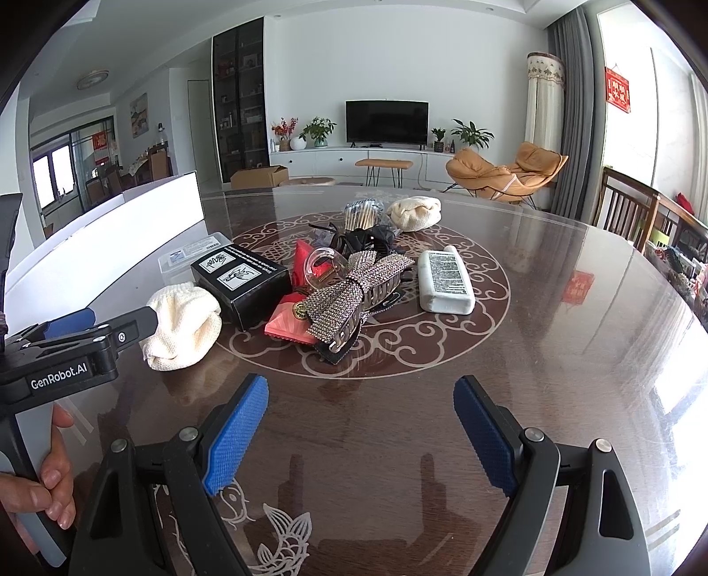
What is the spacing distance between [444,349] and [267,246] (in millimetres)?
259

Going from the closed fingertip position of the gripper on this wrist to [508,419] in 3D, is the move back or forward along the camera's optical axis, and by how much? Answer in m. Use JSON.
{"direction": "back", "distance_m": 0.054}

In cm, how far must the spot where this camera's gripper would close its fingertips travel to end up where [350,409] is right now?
3.9

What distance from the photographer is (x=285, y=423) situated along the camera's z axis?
0.484ft

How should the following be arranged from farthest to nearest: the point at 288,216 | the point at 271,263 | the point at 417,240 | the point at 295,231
1. the point at 288,216
2. the point at 295,231
3. the point at 417,240
4. the point at 271,263

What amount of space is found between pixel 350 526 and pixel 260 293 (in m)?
0.174

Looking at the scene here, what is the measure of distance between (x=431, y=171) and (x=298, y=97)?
180.8 cm

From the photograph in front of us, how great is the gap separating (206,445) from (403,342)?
15.9 cm

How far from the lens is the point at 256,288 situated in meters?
0.203

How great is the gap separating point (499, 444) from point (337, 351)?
0.132m

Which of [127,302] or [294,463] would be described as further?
[127,302]

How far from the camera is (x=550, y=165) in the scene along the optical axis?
4.777 feet

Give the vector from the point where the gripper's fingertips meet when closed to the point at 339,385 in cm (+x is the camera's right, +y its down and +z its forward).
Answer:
(-1.4, 1.6, 4.2)

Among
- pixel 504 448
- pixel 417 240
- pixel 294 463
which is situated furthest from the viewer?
pixel 417 240

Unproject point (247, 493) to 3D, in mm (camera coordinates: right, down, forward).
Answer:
(-59, 100, 109)

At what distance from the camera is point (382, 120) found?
2.457m

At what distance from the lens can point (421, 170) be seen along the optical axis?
8.379ft

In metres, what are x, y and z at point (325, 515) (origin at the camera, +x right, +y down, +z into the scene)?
(-0.017, 0.104, 0.104)

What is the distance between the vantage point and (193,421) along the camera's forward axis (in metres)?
0.141

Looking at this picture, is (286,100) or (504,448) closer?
(504,448)

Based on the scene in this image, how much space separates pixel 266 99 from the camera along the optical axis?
2.398m

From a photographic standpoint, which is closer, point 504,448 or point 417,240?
point 504,448

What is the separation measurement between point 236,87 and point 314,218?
357.5 centimetres

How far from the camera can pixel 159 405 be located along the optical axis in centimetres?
14.7

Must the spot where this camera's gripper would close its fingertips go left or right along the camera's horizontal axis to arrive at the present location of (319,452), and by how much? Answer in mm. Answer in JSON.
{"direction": "left", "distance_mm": 23}

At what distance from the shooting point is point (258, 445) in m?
0.134

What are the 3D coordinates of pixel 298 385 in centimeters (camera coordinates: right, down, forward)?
(-4.0, 5.4, 17.1)
